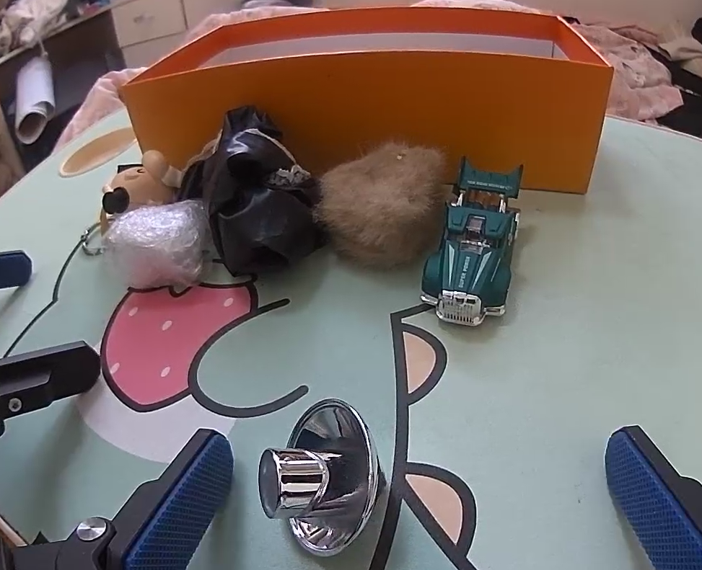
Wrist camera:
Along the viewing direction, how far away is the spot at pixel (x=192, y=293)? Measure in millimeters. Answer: 173 millimeters
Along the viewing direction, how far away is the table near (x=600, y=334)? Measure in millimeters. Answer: 141 millimeters
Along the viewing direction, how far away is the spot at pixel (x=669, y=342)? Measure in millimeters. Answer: 132 millimeters
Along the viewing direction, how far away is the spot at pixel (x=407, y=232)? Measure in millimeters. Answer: 157 millimeters
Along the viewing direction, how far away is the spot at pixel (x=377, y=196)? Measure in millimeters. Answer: 159 millimeters
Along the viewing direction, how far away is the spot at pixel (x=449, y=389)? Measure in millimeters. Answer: 133 millimeters
